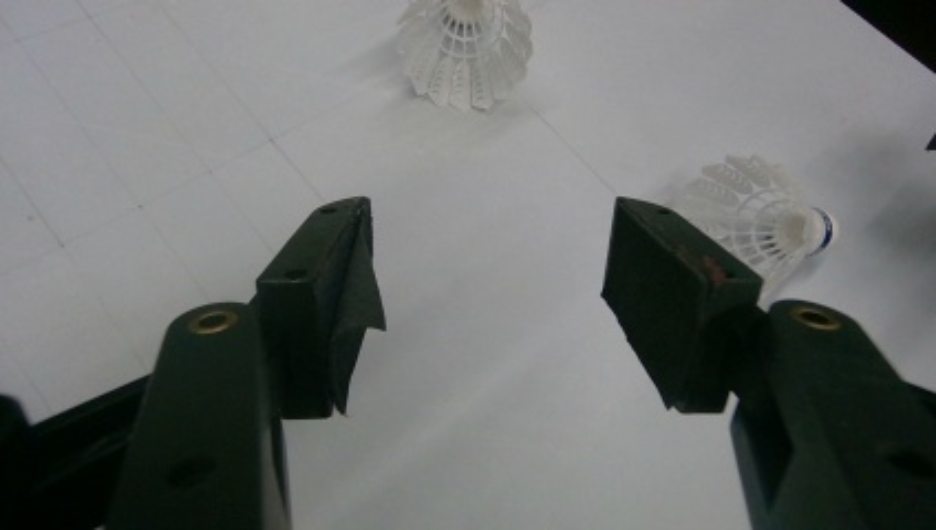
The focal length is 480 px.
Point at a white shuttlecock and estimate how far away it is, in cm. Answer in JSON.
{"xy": [466, 47], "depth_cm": 25.7}
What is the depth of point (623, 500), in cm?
18.8
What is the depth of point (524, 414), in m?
0.193
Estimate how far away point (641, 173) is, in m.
0.254
